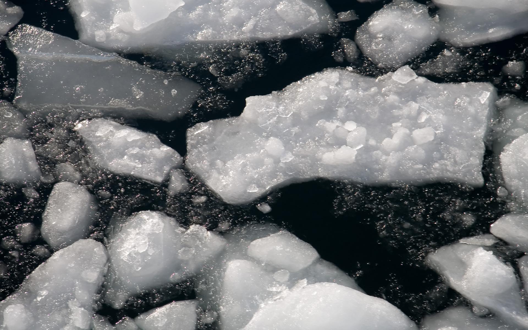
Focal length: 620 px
I want to know how far the ice chunk with bumpy texture @ <346, 134> is from the camera. 3.06 m
Quick one: depth of the point at <51, 237>? 3.09 m
Length of the straight line joining the point at <438, 51> and the ice chunk with bumpy texture @ <346, 134>? 0.68 m
What is the depth value of the point at <235, 161>? 3.07 m
